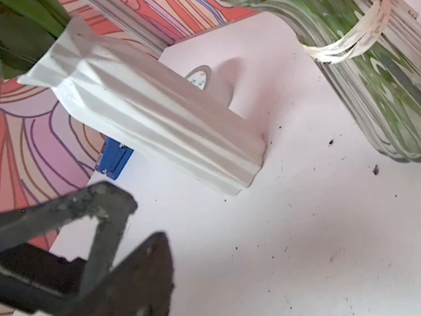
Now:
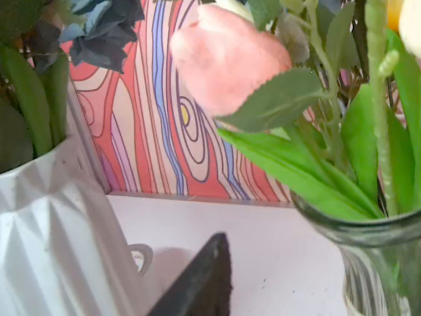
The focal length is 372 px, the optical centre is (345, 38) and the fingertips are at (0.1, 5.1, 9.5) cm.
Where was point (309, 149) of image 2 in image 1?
out of view
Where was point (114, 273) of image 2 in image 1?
[165, 87]
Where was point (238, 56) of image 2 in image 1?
out of view
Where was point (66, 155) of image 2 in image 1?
[77, 30]
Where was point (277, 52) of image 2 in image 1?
out of view
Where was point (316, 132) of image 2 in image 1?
out of view
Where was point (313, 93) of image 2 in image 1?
out of view
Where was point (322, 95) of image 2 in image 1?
out of view
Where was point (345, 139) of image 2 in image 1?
out of view
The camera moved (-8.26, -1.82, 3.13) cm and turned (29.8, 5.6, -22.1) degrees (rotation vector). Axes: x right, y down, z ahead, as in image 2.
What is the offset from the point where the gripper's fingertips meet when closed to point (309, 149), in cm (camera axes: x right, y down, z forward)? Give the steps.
In image 1: out of view, so can't triangulate
Depth ~ 15.9 cm
Right of the camera ~ -1.5 cm
Down from the camera ~ 4.5 cm
From the fingertips = (right, down, depth) - fingertips = (-1.5, 4.5, 15.9) - (0.1, 5.1, 9.5) = (-1.6, -0.6, 6.4) cm
Between the fingers? no
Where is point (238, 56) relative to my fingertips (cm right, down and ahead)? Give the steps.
In image 1: out of view, so can't triangulate
Depth ~ 12.4 cm
Right of the camera = (x - centre x) * depth / focal length = (238 - 345) * 12.4 / 372 = -3.6 cm
Down from the camera = (y - centre y) * depth / focal length = (56 - 38) * 12.4 / 372 = 0.6 cm
From the fingertips = (right, down, depth) - fingertips = (-3.6, 0.6, 12.4) - (0.1, 5.1, 9.5) = (-3.7, -4.5, 2.9) cm
Between the fingers? no
